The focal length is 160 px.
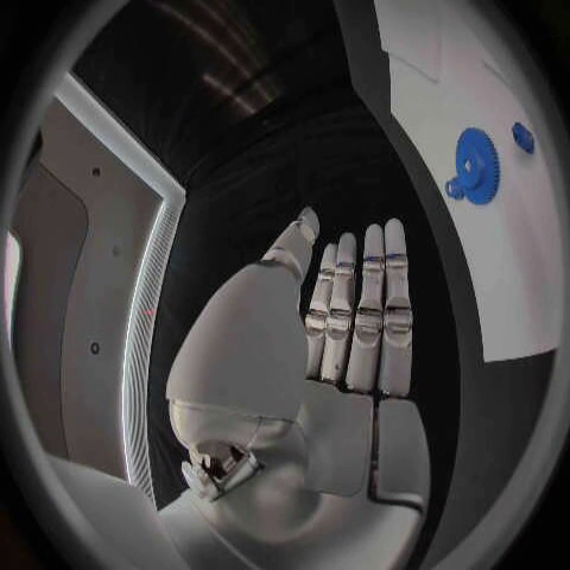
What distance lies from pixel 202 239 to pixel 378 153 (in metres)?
1.105

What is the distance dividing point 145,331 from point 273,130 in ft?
5.138

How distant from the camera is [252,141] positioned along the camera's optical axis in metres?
1.019

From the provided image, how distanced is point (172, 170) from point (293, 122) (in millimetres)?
1175

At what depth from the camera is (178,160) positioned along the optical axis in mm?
1096

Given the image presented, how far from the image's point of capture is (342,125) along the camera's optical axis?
71.3 cm

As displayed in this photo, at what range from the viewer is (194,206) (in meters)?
1.172

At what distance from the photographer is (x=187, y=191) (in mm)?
1325

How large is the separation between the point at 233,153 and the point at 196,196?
0.436 meters

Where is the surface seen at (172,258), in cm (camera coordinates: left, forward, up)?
(93.7, 112.7, 17.7)

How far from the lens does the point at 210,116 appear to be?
2.765 ft

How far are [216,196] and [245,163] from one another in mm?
281

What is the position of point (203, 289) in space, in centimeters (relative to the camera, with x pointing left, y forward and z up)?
(48.2, 86.4, -1.9)

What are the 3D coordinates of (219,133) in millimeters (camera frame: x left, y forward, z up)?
(516, 960, 925)

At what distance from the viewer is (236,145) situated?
3.474 ft

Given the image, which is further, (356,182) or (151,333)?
(151,333)

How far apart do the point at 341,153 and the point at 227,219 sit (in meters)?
0.708

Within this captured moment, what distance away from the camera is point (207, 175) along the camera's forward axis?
1.219m

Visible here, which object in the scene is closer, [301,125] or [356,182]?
[356,182]

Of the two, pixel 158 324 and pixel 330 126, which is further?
pixel 158 324

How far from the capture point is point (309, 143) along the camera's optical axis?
30.80 inches
